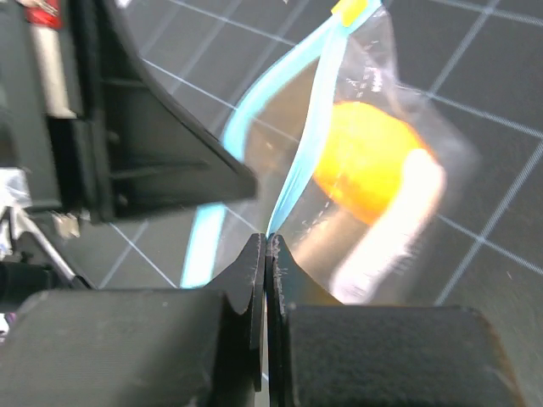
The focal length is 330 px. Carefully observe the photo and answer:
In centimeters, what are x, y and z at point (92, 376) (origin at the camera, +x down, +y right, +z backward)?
(1.6, -1.6, -3.0)

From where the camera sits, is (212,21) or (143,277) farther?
(212,21)

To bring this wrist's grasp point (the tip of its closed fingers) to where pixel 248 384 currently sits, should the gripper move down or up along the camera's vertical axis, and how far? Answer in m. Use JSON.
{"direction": "down", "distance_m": 0.020}

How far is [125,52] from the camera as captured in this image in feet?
0.416

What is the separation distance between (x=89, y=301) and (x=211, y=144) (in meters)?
0.136

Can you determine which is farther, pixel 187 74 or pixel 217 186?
pixel 187 74

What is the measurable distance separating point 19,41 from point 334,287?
28.0cm

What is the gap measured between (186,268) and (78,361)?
36.5 centimetres

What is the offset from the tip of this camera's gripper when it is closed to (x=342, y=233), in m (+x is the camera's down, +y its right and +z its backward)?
(0.011, 0.069, -0.165)

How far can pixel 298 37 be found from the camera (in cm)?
41.6

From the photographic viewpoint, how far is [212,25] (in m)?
0.479

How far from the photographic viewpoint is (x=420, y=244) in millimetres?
300

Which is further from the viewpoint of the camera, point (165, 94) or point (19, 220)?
point (19, 220)

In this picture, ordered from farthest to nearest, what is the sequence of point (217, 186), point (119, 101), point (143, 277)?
point (143, 277) → point (217, 186) → point (119, 101)

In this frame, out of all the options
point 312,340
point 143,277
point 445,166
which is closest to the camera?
point 312,340

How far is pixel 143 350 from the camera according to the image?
0.031 meters

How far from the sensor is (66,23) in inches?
4.17

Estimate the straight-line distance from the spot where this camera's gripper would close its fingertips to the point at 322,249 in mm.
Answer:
181

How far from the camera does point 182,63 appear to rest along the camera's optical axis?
1.572 feet

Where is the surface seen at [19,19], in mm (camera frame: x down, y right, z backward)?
(-55, -76, -99)

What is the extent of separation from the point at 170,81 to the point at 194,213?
21.0 centimetres

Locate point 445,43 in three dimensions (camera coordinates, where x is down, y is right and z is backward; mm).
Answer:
(-167, 181, -345)

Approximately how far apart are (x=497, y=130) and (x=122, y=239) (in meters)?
0.436

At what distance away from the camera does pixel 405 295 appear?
29.3 cm

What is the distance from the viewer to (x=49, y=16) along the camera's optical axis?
10.4cm

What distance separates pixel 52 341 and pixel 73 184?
118 millimetres

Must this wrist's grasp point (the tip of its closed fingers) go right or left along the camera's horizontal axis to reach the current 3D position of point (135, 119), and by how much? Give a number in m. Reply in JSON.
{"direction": "left", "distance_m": 0.057}
